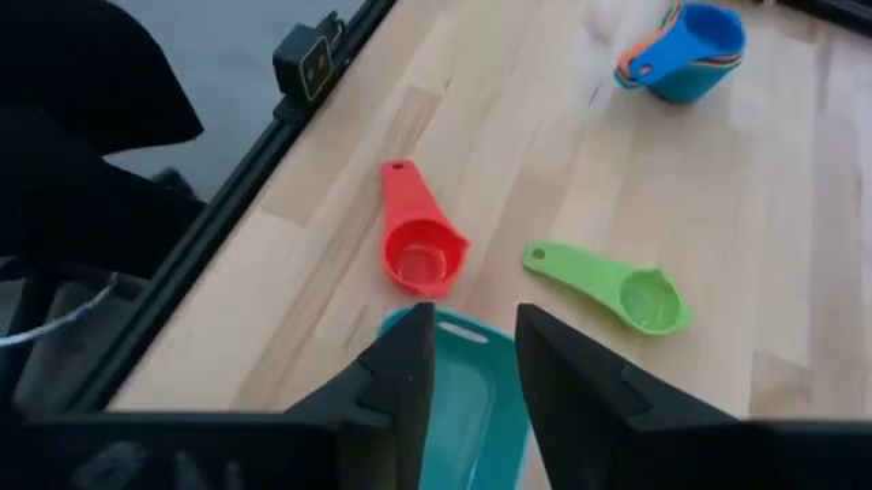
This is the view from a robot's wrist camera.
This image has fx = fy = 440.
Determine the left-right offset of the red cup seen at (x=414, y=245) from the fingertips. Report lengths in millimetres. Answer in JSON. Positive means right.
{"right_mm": -26}

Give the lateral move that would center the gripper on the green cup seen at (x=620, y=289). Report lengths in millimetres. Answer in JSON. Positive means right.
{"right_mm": 140}

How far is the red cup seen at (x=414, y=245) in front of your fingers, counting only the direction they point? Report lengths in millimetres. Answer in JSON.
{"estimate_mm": 240}

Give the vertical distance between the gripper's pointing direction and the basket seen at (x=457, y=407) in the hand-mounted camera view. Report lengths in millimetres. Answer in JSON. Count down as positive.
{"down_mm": 163}

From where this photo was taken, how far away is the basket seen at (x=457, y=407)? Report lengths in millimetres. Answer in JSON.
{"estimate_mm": 311}

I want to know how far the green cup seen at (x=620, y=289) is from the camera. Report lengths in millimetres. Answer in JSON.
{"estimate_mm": 355}

